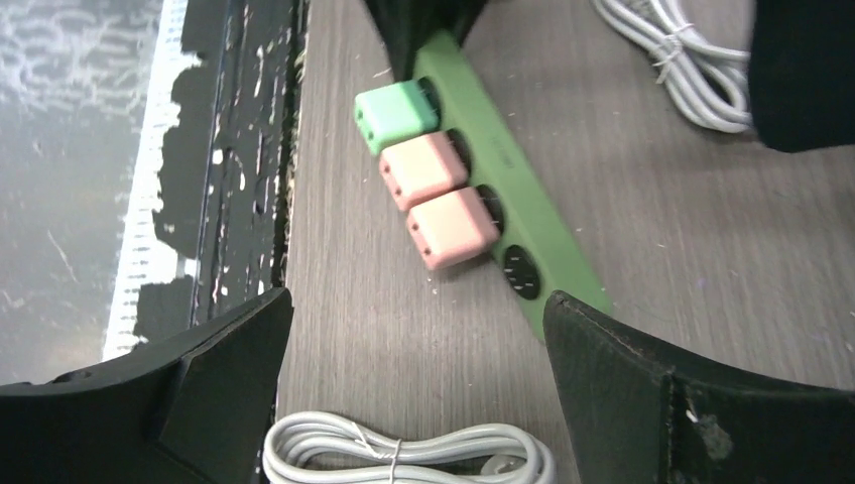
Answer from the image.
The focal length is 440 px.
Operator: Which image half, right or left, should the arm drop a lid in so it is on the other side from the white strip?
a: left
b: right
Robot: b
Operator: Suppose the camera were aimed squarely at the green cube adapter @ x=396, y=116. Which way, right or left, should it pan to center the white strip?
a: right
b: left
Robot: b
Operator: After applying np.flipud to the image, which would appear higher, the green cube adapter or the pink plug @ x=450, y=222?
a: the pink plug
b: the green cube adapter
Robot: a
